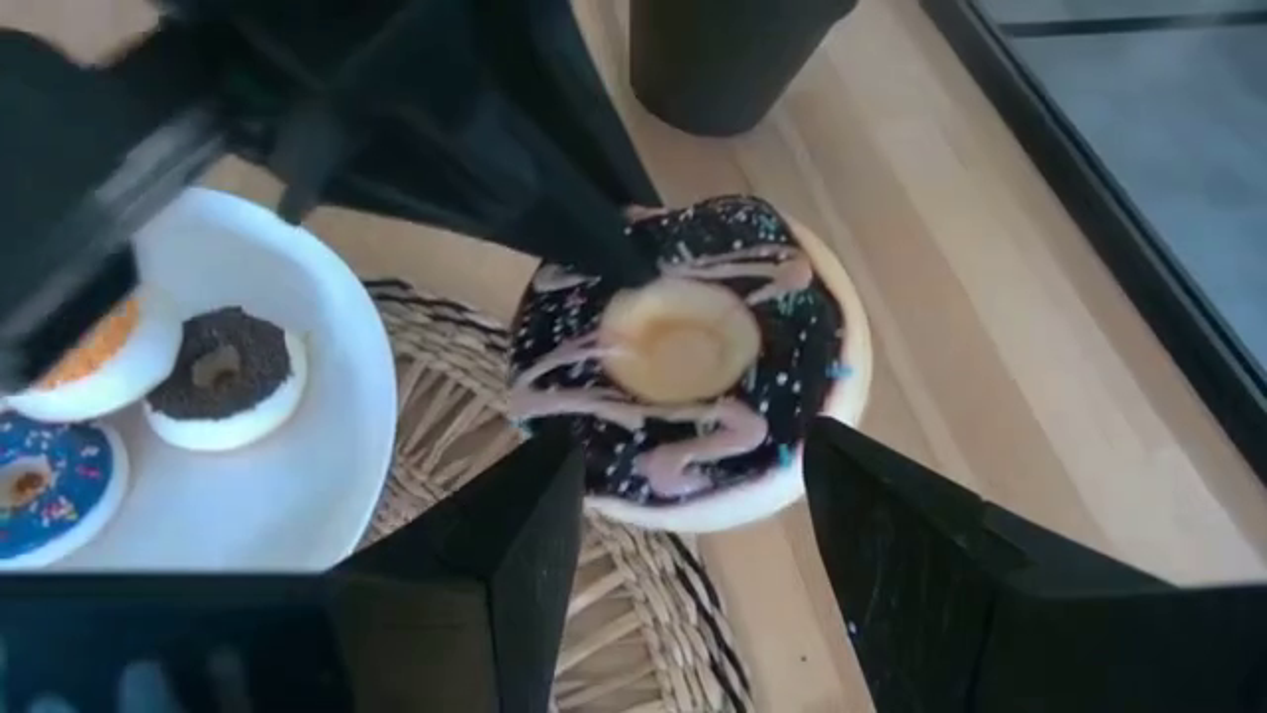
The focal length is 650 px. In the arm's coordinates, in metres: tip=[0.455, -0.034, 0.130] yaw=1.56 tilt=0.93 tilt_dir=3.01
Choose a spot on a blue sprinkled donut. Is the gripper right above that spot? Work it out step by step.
Blue sprinkled donut: at (64, 458)
Going straight down, the gripper lands at: (671, 507)
Error right in the image ~ -0.165 m
Error up in the image ~ 0.034 m
Image right, in the arm's axes = (cos(yaw), sin(yaw)) = (cos(1.56), sin(1.56)) = (0.011, 1.000)
Image up, in the arm's axes = (-sin(yaw), cos(yaw)) = (-1.000, 0.011)
Move = error right * image right + error up * image up = -0.165 * (0.011, 1.000) + 0.034 * (-1.000, 0.011) = (-0.036, -0.165) m
New position = tip + move = (0.455, -0.034) + (-0.036, -0.165) = (0.419, -0.199) m
Length of the move = sqrt((-0.036)**2 + (-0.165)**2) = 0.169 m
Lined up (within 0.02 m)? 0.169 >= 0.02, so no
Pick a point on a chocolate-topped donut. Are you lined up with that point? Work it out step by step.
Chocolate-topped donut: at (723, 244)
Going straight down, the gripper lands at: (671, 507)
Error right in the image ~ 0.010 m
Error up in the image ~ 0.056 m
Image right, in the arm's axes = (cos(yaw), sin(yaw)) = (cos(1.56), sin(1.56)) = (0.011, 1.000)
Image up, in the arm's axes = (-sin(yaw), cos(yaw)) = (-1.000, 0.011)
Move = error right * image right + error up * image up = 0.010 * (0.011, 1.000) + 0.056 * (-1.000, 0.011) = (-0.056, 0.011) m
New position = tip + move = (0.455, -0.034) + (-0.056, 0.011) = (0.399, -0.023) m
Length of the move = sqrt((-0.056)**2 + 0.011**2) = 0.057 m
Lined up (within 0.02 m)? 0.057 >= 0.02, so no
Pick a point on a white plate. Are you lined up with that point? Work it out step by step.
White plate: at (262, 508)
Going straight down, the gripper lands at: (671, 507)
Error right in the image ~ -0.115 m
Error up in the image ~ 0.029 m
Image right, in the arm's axes = (cos(yaw), sin(yaw)) = (cos(1.56), sin(1.56)) = (0.011, 1.000)
Image up, in the arm's axes = (-sin(yaw), cos(yaw)) = (-1.000, 0.011)
Move = error right * image right + error up * image up = -0.115 * (0.011, 1.000) + 0.029 * (-1.000, 0.011) = (-0.030, -0.115) m
New position = tip + move = (0.455, -0.034) + (-0.030, -0.115) = (0.425, -0.149) m
Length of the move = sqrt((-0.030)**2 + (-0.115)**2) = 0.119 m
Lined up (within 0.02 m)? 0.119 >= 0.02, so no
